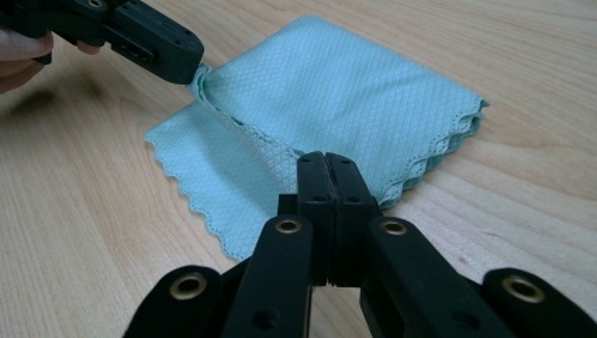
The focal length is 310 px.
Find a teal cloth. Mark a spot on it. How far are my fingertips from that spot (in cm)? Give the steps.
Where the fingertips would meet: at (322, 186), depth ≈ 11.2 cm
Teal cloth: at (320, 92), depth ≈ 16.2 cm
Forward = object depth - fingertip depth = 16.2 - 11.2 = 5.0 cm
Right of the fingertips ≈ 0.3 cm
Down from the fingertips ≈ -4.7 cm
Total distance = sqrt(forward^2 + right^2 + down^2) = sqrt(5.0^2 + 0.3^2 + (-4.7)^2) = 6.9 cm
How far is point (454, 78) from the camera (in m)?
0.160
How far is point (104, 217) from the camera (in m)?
0.152
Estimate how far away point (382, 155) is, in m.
0.125
